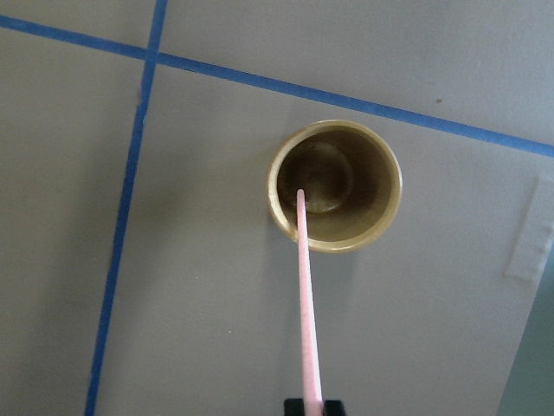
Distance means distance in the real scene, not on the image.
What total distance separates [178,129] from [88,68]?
0.316 ft

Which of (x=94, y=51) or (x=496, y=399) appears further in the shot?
(x=496, y=399)

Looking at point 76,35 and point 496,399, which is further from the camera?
point 496,399

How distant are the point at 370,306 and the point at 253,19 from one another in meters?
0.29

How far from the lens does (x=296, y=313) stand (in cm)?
39.1

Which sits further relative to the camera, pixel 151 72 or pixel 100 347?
pixel 100 347

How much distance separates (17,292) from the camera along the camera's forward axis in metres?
0.39

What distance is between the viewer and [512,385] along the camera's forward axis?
15.76 inches

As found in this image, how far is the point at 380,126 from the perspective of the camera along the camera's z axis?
1.202 feet

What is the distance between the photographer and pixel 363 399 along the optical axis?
0.40 metres

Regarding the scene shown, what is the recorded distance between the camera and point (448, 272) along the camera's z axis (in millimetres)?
384

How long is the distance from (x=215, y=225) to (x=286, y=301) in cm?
10.0

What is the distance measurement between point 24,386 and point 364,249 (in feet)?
1.20

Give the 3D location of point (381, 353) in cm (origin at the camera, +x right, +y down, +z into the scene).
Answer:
(10.2, 14.5, 39.6)

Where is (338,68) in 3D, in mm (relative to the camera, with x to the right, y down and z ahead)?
(54, -124, 360)

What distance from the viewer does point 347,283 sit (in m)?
0.39

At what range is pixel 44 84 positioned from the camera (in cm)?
36.1

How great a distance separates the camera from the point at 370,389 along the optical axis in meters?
0.40

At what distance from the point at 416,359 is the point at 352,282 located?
0.10 metres

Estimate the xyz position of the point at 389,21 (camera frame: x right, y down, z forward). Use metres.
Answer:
(0.099, -0.164, 0.354)

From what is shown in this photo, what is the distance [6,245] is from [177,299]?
0.558 ft
